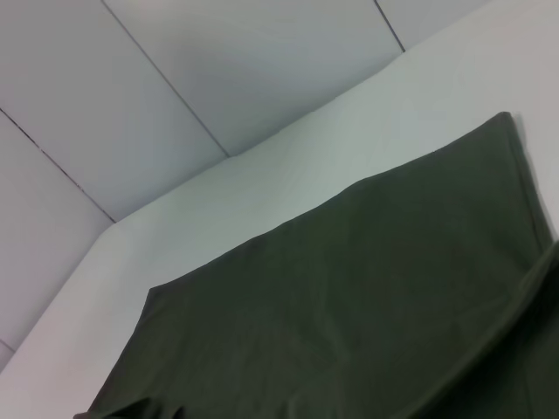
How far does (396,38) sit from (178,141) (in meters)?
0.467

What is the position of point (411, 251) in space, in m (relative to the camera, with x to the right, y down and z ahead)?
(0.111, 0.035, 0.465)

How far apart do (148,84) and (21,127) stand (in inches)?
13.76

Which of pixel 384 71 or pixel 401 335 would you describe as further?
pixel 384 71

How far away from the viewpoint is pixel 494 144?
20.03 inches

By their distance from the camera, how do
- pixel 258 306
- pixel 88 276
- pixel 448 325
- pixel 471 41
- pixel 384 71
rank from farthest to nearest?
1. pixel 88 276
2. pixel 384 71
3. pixel 471 41
4. pixel 258 306
5. pixel 448 325

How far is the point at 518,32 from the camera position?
66.6 cm

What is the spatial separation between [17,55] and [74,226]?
0.373 metres

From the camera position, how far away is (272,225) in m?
0.686

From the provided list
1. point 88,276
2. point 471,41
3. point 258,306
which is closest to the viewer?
point 258,306

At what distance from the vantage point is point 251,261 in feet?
2.121

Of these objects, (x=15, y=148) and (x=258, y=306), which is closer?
(x=258, y=306)

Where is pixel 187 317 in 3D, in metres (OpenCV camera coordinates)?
(-0.118, 0.128, 0.642)

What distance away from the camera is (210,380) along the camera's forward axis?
0.510m

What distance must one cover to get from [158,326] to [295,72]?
1.606 feet

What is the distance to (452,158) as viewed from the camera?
1.772 feet

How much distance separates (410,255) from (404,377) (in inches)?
5.00

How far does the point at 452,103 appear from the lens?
634 mm

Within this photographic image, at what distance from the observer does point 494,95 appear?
0.583 meters

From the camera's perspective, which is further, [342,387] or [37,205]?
[37,205]

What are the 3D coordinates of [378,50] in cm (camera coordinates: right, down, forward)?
(15.1, -26.1, 86.0)

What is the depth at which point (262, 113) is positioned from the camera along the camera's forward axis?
0.976 metres

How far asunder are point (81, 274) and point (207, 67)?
491mm
